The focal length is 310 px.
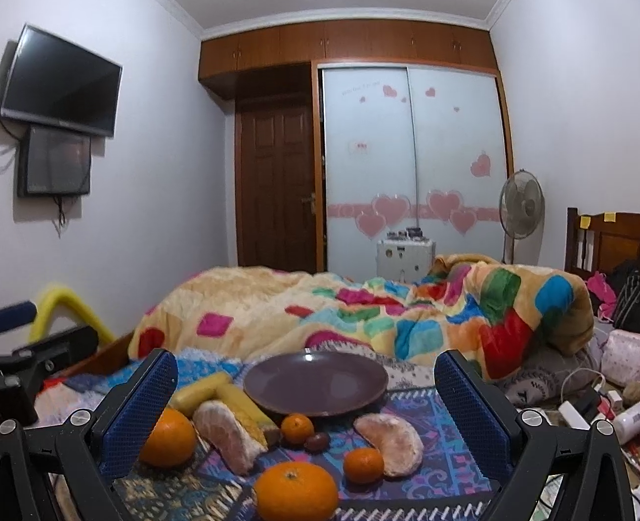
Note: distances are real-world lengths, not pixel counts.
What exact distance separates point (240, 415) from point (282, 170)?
2738mm

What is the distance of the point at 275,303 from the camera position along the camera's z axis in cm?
88.2

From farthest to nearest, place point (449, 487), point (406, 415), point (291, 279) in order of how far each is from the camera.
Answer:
1. point (291, 279)
2. point (406, 415)
3. point (449, 487)

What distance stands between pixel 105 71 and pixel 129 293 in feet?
4.145

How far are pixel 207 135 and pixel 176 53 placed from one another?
849mm

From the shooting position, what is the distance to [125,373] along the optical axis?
1.342ft

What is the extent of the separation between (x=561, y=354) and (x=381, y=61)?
2.244 meters

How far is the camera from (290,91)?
8.630ft

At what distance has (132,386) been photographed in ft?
0.259

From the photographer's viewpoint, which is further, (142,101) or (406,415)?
(142,101)

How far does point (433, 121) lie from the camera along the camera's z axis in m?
2.021

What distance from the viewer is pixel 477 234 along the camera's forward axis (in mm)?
2069

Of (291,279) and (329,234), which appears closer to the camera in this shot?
(291,279)

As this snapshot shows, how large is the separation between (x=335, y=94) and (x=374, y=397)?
2.283 meters

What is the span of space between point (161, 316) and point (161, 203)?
1331mm

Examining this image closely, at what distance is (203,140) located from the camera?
2385 mm

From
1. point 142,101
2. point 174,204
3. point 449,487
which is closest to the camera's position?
point 449,487

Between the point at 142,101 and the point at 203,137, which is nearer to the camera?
the point at 142,101

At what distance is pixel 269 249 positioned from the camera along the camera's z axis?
291.9 cm

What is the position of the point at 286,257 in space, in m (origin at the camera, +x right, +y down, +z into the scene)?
(-0.313, -0.033, 2.895)

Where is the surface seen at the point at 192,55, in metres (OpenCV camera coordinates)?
(-1.055, -1.762, 2.019)

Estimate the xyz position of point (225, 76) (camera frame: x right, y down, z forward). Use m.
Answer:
(-0.783, -1.570, 2.172)

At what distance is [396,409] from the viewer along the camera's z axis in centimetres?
33.6
